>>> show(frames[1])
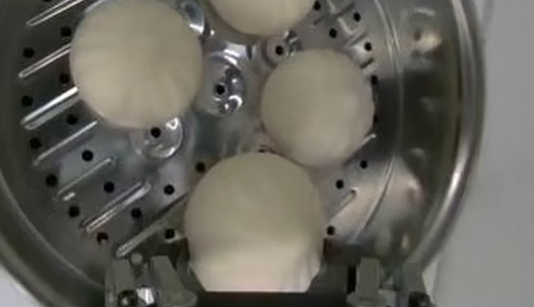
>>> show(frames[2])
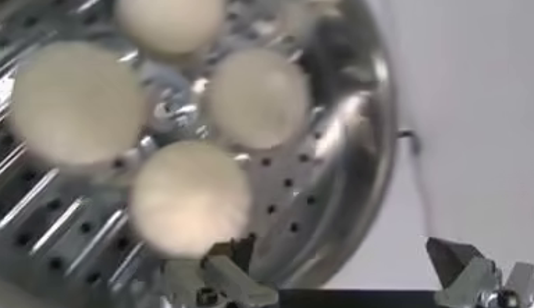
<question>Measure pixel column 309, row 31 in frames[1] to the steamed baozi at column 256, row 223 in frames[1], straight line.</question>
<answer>Best guess: 154 millimetres.</answer>
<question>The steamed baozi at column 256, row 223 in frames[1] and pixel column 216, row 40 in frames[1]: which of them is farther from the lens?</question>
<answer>Pixel column 216, row 40 in frames[1] sits farther back.</answer>
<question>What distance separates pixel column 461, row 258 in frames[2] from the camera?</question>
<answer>About 152 millimetres from the camera.</answer>
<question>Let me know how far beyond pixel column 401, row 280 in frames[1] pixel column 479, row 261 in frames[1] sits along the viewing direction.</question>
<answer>401 millimetres, approximately.</answer>
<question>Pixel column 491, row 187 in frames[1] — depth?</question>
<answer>Somewhere near 549 millimetres.</answer>
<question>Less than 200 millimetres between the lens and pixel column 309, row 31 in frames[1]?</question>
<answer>No</answer>
